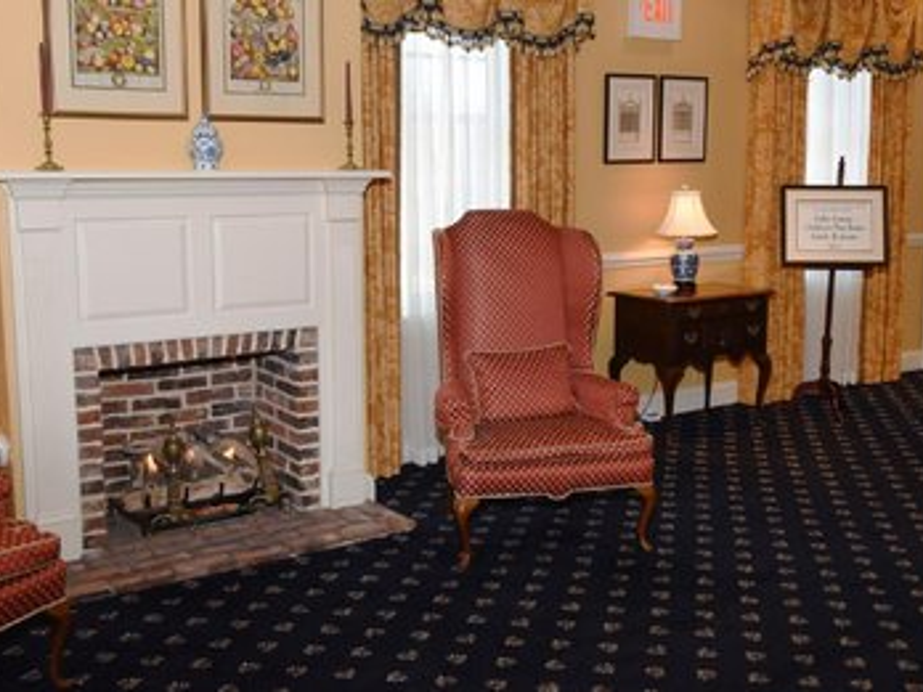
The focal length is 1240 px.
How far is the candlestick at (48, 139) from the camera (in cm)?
446.5
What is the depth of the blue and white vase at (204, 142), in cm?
482.0
